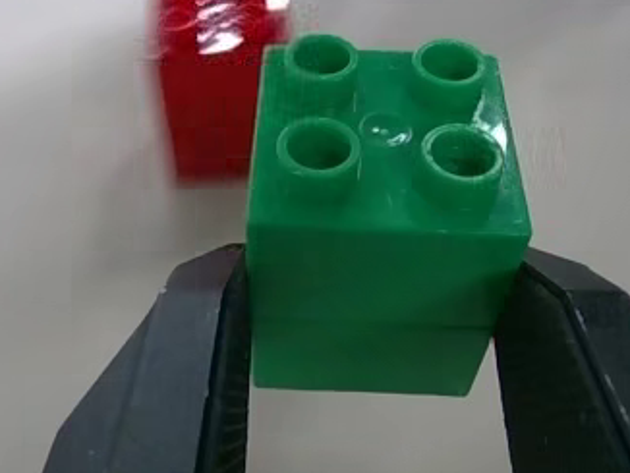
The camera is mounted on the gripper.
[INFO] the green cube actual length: 2 inches
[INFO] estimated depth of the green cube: 3 inches
